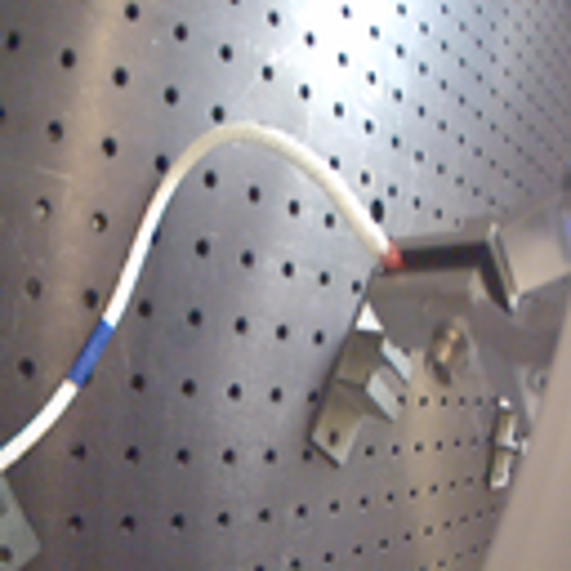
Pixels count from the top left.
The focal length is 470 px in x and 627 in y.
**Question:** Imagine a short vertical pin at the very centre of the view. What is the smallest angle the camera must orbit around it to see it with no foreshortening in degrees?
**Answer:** 55°

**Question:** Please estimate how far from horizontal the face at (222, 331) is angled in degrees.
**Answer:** 0°

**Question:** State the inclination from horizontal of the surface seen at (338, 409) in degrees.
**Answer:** 1°

